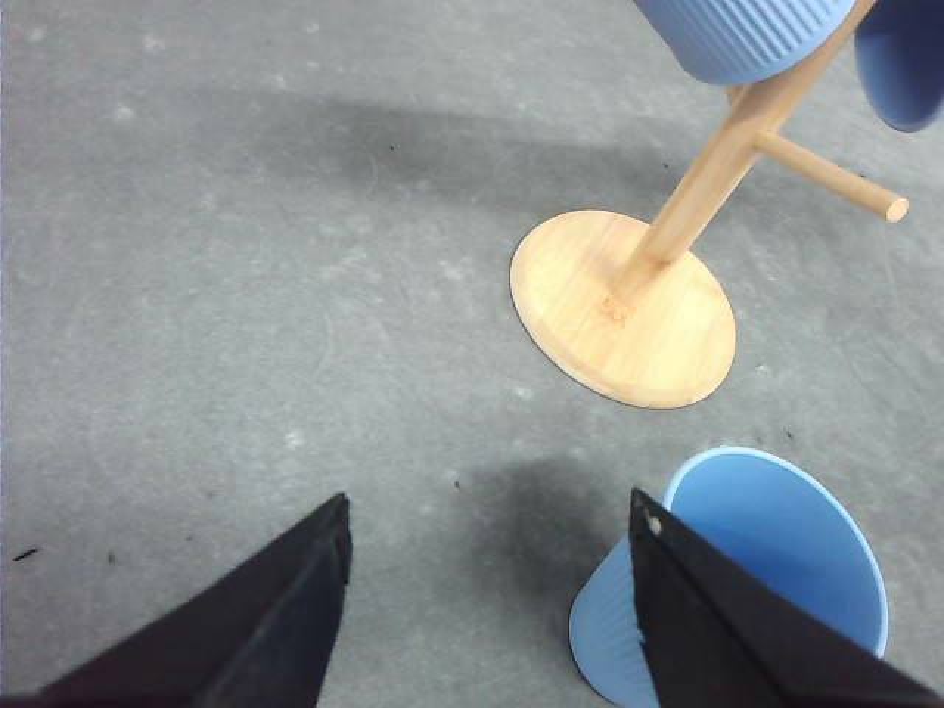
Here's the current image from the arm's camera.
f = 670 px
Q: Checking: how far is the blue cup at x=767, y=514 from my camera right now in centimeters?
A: 26.7 cm
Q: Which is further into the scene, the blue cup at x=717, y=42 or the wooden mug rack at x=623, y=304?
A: the wooden mug rack
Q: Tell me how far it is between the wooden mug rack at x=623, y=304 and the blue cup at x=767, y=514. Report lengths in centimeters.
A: 18.1 cm
